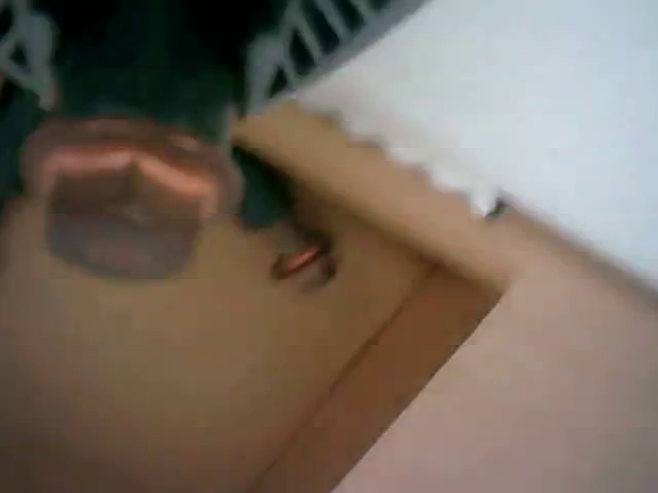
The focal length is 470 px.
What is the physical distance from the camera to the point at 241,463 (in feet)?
0.857

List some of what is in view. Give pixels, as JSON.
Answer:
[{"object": "cardboard box", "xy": [411, 220]}]
